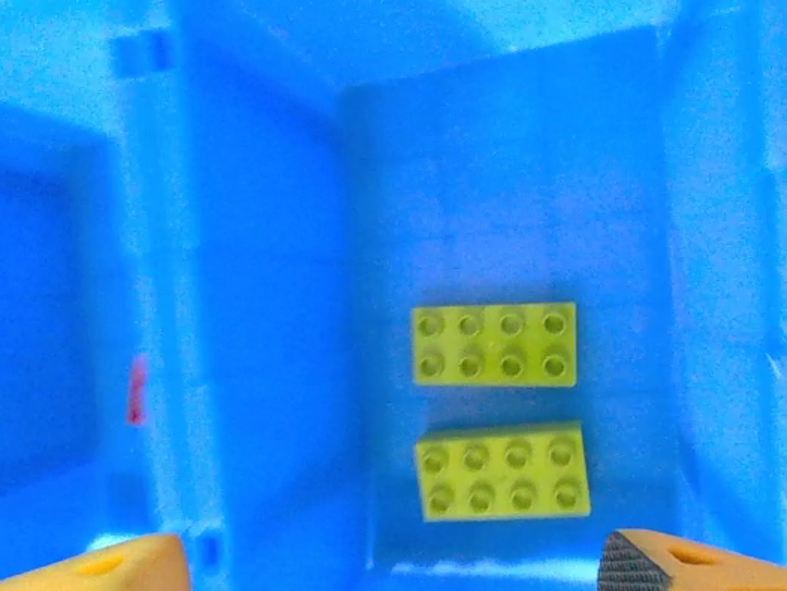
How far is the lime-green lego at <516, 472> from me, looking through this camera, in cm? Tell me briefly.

Estimated at 21.9 centimetres.

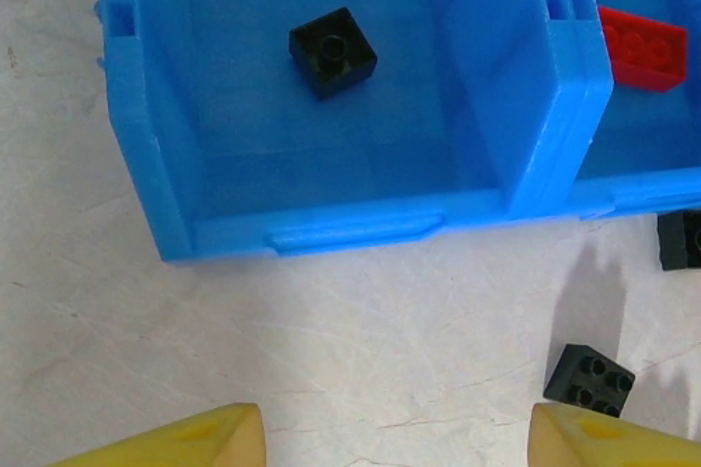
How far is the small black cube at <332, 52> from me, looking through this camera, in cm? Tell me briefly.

Estimated at 26.6 centimetres.

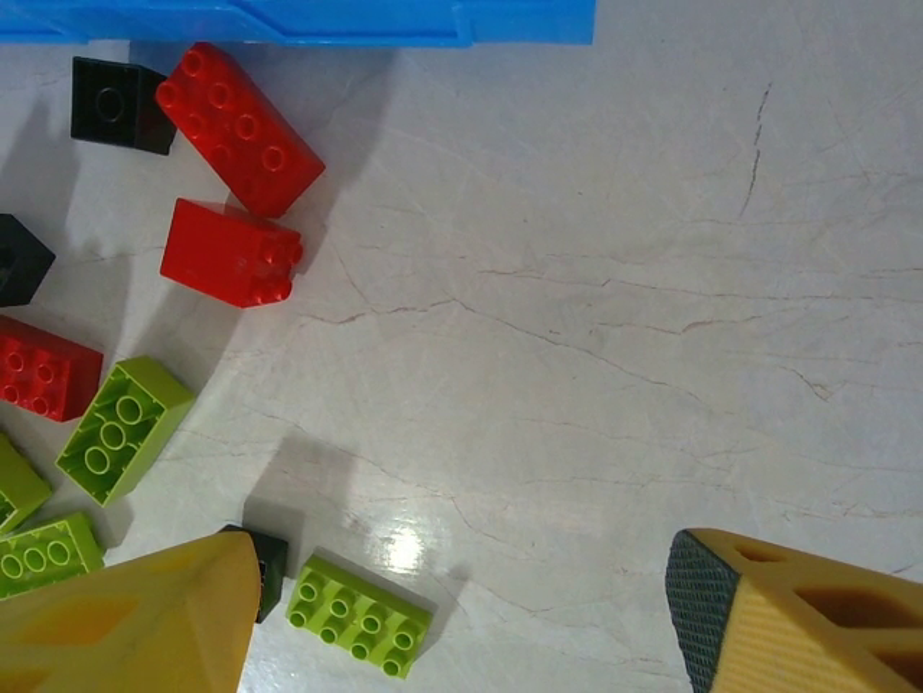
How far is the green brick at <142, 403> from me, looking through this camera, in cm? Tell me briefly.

Estimated at 24.8 centimetres.

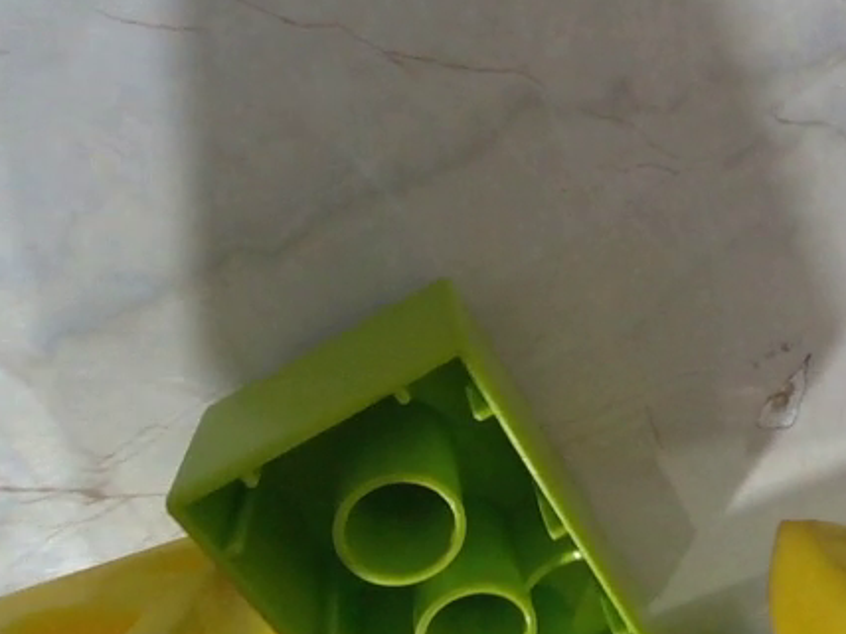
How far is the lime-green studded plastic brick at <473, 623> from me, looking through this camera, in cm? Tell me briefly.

Estimated at 9.0 centimetres.

